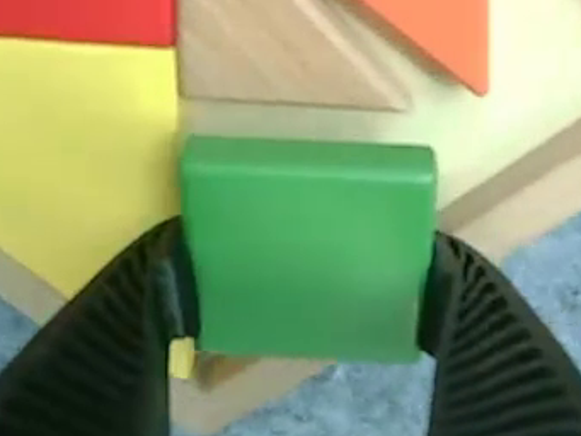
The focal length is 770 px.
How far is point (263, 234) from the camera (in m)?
0.109
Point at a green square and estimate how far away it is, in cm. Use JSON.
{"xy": [309, 234], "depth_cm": 10.9}
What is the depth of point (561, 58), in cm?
11.6
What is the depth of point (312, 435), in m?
0.164
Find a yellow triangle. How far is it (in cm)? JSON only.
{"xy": [40, 140], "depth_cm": 11.9}
